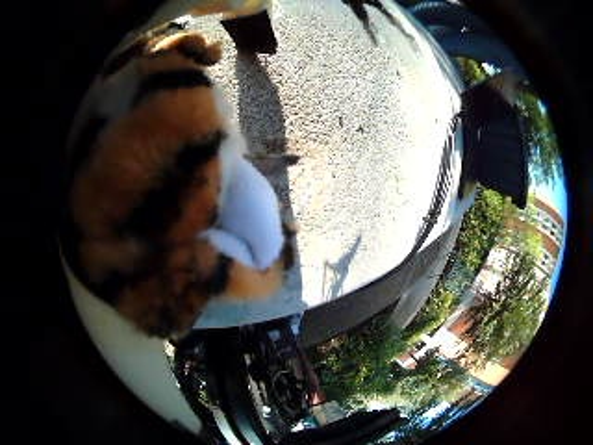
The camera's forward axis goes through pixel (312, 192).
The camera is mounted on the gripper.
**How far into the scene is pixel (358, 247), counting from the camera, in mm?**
roughly 102 mm

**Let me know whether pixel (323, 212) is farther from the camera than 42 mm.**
yes

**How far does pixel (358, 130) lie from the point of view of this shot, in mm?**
roughly 74 mm

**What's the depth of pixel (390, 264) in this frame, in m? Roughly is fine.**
roughly 0.14 m

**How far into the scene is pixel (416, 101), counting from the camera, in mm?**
roughly 88 mm

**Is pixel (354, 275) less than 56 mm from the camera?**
no

